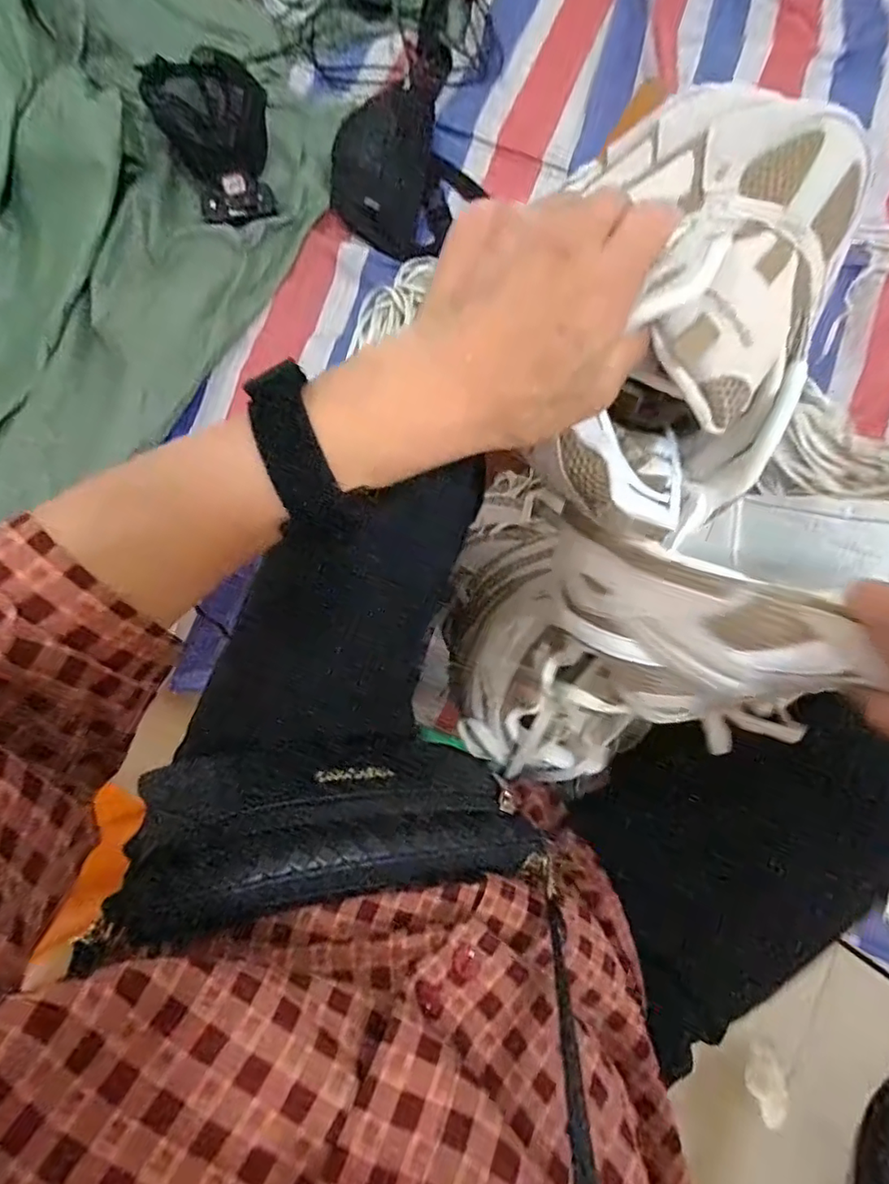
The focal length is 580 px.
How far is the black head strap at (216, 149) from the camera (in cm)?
87.6
